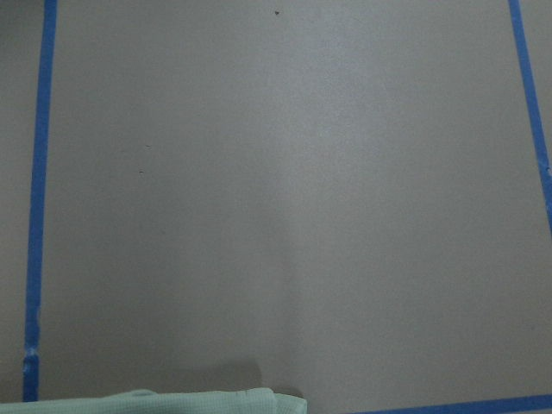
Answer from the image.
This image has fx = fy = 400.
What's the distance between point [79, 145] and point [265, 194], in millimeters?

146

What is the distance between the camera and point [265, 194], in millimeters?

308

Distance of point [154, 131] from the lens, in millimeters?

311

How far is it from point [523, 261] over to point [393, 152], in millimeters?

133

